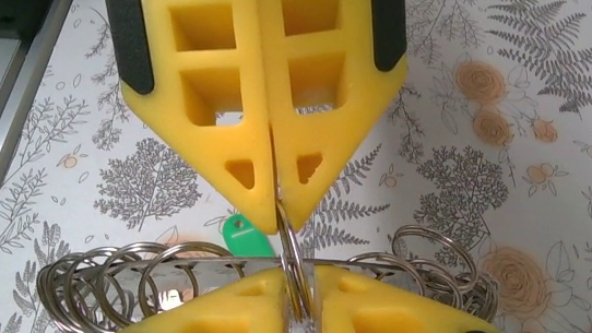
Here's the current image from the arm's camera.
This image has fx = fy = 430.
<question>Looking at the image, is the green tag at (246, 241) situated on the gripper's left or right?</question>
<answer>left</answer>
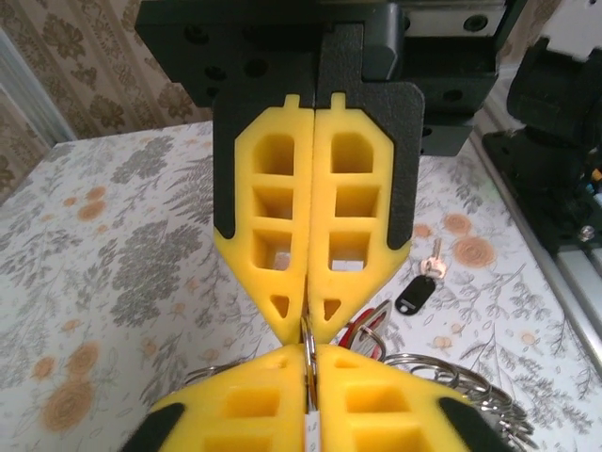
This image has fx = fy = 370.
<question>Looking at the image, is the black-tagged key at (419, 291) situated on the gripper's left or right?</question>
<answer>right</answer>
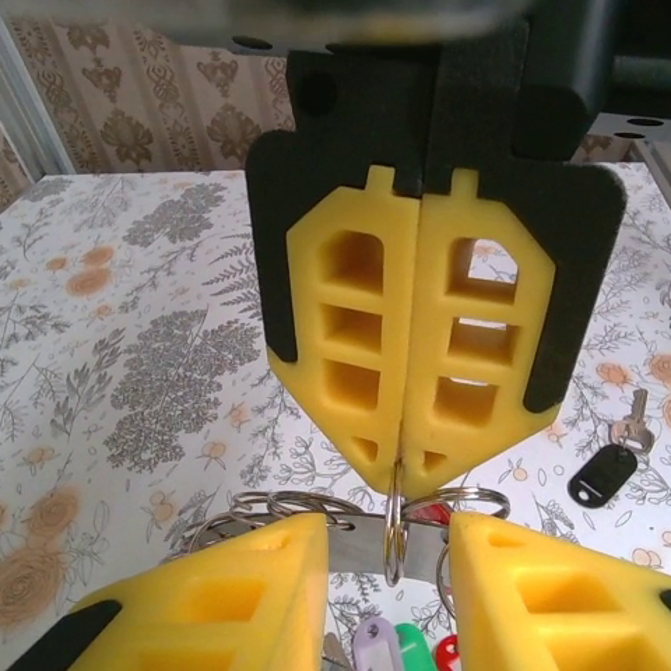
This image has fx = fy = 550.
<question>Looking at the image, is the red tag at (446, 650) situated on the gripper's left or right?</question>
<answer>right</answer>
